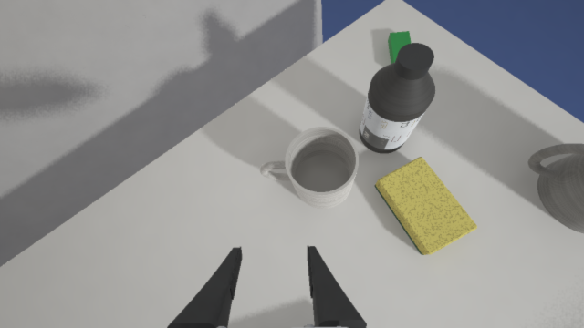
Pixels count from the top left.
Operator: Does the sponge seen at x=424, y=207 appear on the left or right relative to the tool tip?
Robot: right
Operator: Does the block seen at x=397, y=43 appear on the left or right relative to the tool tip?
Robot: right
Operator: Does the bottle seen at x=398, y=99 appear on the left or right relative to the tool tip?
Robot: right
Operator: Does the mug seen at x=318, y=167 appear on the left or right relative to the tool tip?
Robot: right
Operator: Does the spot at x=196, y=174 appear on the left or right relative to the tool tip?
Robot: left
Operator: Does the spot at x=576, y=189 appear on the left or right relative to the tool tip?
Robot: right
